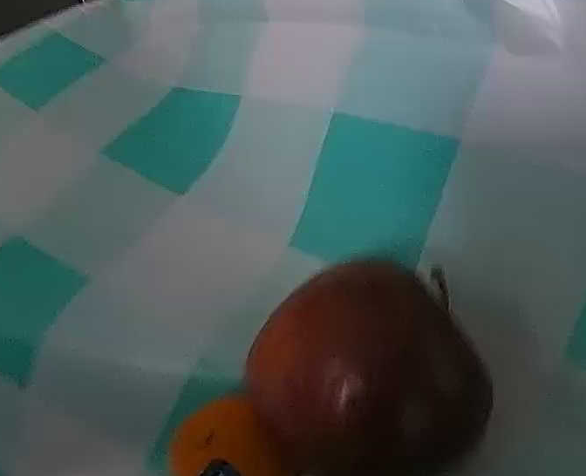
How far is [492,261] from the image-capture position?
15.8cm

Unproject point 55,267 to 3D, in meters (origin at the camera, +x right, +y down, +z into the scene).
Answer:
(-0.091, 0.007, 0.190)

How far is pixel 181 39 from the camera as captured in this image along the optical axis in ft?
0.924

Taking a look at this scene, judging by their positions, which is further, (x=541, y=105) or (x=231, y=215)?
(x=231, y=215)

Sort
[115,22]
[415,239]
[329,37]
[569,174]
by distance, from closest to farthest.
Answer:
[569,174] < [415,239] < [329,37] < [115,22]

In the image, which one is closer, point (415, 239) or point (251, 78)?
point (415, 239)

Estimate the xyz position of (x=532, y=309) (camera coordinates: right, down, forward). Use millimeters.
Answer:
(70, 20, 146)

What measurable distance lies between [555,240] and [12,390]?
201 mm

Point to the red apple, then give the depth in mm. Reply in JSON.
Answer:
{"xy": [368, 376], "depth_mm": 115}

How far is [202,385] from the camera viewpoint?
0.176 meters

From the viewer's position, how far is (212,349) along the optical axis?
0.581ft

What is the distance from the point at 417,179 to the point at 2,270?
15.9 centimetres

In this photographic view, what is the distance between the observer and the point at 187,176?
223mm

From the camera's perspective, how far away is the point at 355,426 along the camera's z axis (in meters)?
0.114

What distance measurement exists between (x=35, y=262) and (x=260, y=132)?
108 millimetres

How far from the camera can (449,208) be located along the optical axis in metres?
0.172

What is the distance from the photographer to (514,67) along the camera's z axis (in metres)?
0.161

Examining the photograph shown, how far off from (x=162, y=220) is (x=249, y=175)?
0.132 ft
